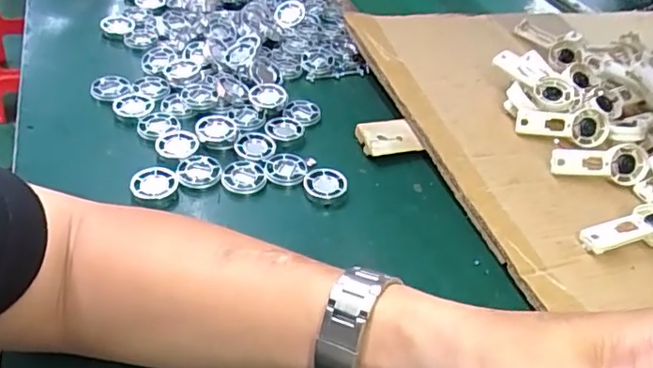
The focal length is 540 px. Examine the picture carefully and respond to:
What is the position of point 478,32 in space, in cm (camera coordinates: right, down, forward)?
(20.7, -20.6, 73.7)

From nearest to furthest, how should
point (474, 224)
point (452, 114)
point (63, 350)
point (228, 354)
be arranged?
point (228, 354) → point (63, 350) → point (474, 224) → point (452, 114)

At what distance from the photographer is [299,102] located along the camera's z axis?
0.578 meters

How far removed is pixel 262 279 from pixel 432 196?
10.94 inches

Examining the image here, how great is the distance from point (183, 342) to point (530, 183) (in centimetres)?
36.5

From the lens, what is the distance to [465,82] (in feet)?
2.071

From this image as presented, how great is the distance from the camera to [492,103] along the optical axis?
0.609 metres

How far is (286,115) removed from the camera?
0.560 meters

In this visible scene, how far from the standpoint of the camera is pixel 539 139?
56.3 centimetres

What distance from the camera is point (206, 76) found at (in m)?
0.592

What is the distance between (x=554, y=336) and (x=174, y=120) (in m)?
0.434

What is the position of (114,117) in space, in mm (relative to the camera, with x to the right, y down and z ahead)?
(-211, -66, 540)

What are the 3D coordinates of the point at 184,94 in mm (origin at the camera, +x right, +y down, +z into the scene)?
(-147, -93, 562)

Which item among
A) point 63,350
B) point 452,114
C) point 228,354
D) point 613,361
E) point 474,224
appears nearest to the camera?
point 613,361

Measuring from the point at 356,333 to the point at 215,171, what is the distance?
0.286 meters

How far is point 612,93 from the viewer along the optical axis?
607 millimetres

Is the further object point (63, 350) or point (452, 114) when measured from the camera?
point (452, 114)

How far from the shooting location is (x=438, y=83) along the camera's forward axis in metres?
0.609

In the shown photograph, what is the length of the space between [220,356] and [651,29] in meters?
0.882

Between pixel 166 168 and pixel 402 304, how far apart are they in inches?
12.14

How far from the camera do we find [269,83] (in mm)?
586

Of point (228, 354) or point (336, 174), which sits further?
point (336, 174)

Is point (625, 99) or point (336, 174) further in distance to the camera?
point (625, 99)
